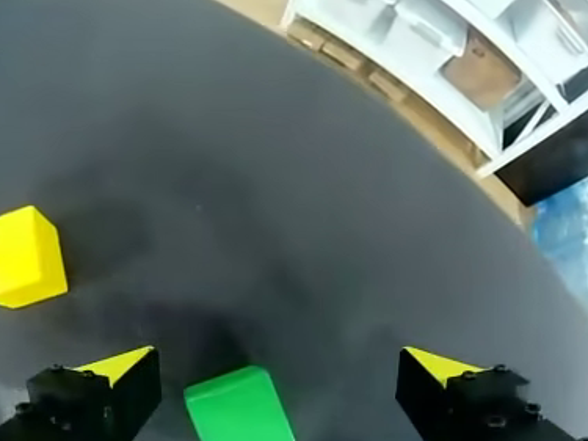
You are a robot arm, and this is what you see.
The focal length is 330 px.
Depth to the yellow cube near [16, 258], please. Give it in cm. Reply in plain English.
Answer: Estimated at 8.6 centimeters.
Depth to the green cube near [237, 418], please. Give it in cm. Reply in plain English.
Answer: Estimated at 9.3 centimeters.
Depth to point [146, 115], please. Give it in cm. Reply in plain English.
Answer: Estimated at 15.3 centimeters.
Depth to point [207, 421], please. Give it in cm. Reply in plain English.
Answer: Estimated at 8.9 centimeters.
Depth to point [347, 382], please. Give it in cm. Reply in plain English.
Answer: Estimated at 13.7 centimeters.
